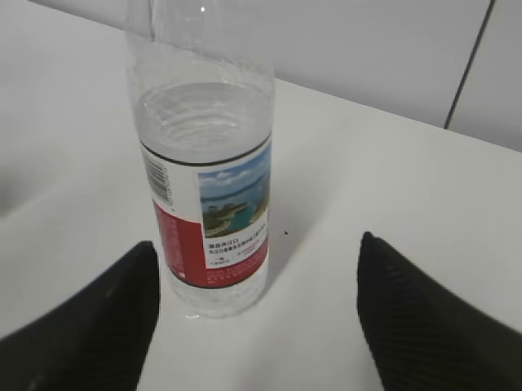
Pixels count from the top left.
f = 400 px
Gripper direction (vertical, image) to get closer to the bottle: up.
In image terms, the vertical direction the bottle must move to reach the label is down.
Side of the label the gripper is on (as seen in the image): right
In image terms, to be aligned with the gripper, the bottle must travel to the right.
